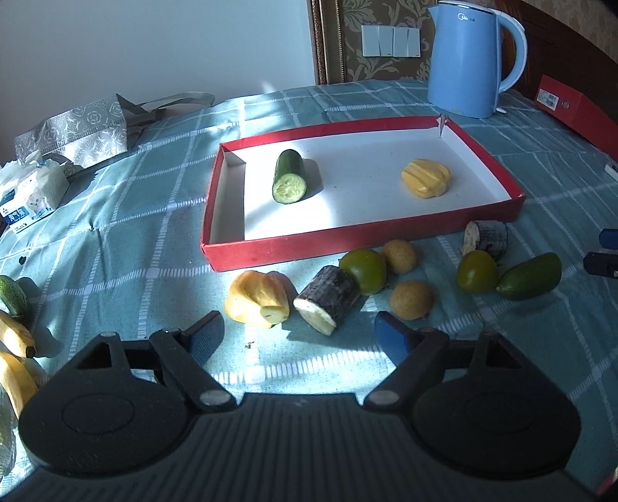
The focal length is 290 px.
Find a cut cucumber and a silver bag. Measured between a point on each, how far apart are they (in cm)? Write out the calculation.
Cut cucumber: pixel (288, 184), depth ~ 27.4 cm
Silver bag: pixel (87, 134), depth ~ 41.2 cm
Difference across the image ~ 42.6 cm
Depth difference = 41.2 - 27.4 = 13.8 cm
Total distance = sqrt(difference across the image**2 + depth difference**2) = sqrt(42.6**2 + 13.8**2) = 44.8 cm
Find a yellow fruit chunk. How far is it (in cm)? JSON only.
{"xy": [425, 178], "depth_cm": 27.2}
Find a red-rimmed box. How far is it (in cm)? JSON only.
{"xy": [363, 206], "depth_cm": 27.9}
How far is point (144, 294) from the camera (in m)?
0.224
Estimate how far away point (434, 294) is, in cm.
20.4
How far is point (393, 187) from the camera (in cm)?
29.6
